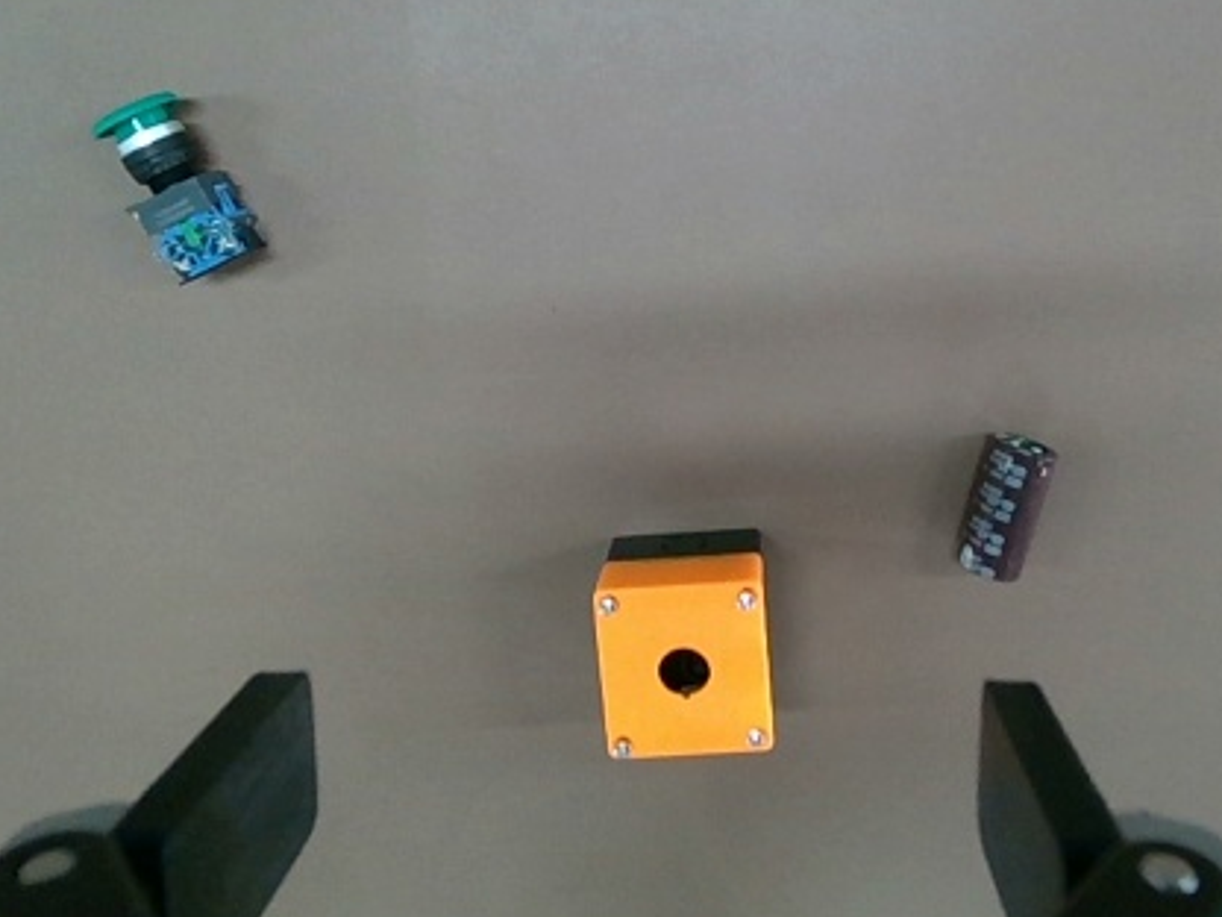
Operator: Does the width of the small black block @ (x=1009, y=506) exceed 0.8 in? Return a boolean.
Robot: True
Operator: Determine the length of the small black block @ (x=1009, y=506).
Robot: ~2.7 in.
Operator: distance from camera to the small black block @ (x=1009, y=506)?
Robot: ~20.3 in.
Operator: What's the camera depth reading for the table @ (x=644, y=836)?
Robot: ~22.5 in.
